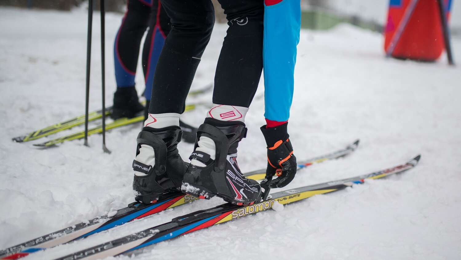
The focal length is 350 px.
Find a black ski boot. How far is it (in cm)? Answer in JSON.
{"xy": [220, 167], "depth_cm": 107.6}
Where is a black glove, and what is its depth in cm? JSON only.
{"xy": [279, 157], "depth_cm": 119.8}
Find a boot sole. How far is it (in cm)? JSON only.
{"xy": [210, 194], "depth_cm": 108.8}
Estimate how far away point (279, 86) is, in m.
1.10
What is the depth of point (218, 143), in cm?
106.3
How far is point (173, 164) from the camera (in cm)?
120.1
